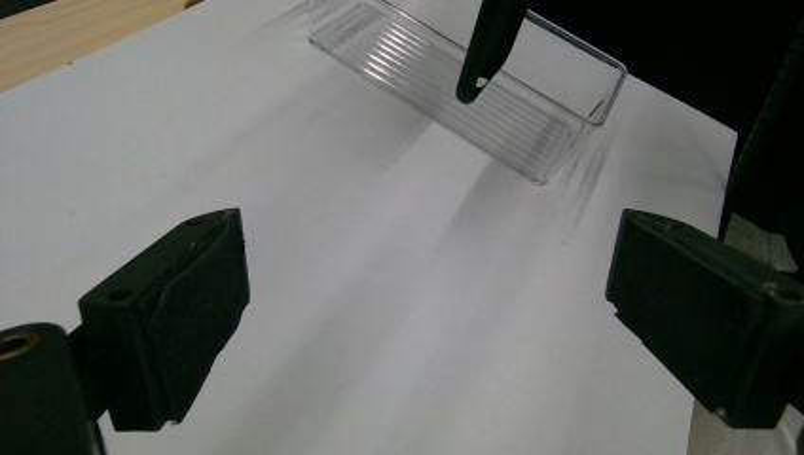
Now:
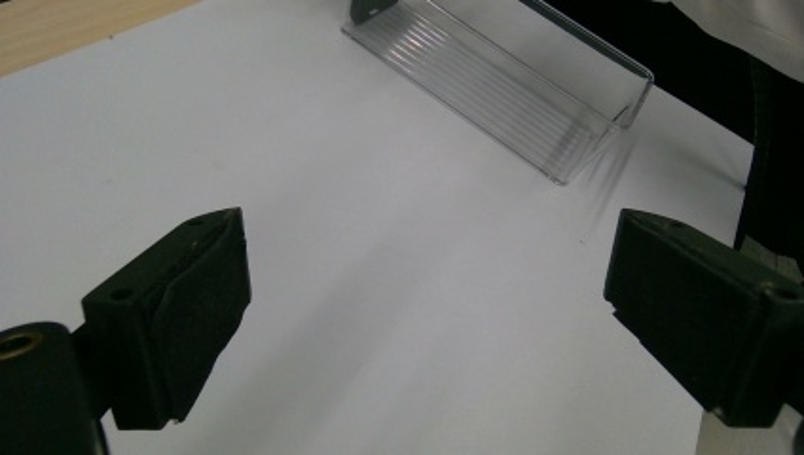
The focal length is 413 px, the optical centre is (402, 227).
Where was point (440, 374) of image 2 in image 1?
[423, 390]
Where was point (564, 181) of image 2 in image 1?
[543, 180]
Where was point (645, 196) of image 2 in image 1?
[626, 190]
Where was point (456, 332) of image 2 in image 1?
[437, 345]
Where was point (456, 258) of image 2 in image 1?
[434, 267]
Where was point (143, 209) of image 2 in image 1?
[104, 237]
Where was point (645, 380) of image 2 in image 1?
[635, 380]
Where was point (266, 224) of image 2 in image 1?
hidden
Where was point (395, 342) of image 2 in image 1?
[374, 359]
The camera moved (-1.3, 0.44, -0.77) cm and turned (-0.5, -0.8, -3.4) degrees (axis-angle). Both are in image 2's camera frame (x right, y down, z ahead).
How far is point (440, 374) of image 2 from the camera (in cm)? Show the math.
Same point in image 1: (423, 390)
Lens distortion: small
With the camera's turn undone = (423, 390) rotated by (0.5, 0.8, 3.4) degrees = (419, 387)
Shift in x = 419 - 440 = -21 px
Pixels from centre = 419 - 402 = 17 px
Depth = (focal length * move right - pixels from centre * move ahead) / shift = (413 * (-1.3) - 17 * (-0.77)) / (-21) = (-536.9 - (-13.09)) / (-21) = -523.81 / (-21) = 24.9 cm
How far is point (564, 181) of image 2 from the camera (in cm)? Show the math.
Same point in image 1: (543, 180)
Lens distortion: small
With the camera's turn undone = (543, 180) rotated by (0.5, 0.8, 3.4) degrees = (552, 185)
Shift in x = 552 - 564 = -12 px
Pixels from centre = 552 - 402 = 150 px
Depth = (focal length * move right - pixels from centre * move ahead) / shift = (413 * (-1.3) - 150 * (-0.77)) / (-12) = (-536.9 - (-115.5)) / (-12) = -421.4 / (-12) = 35.1 cm
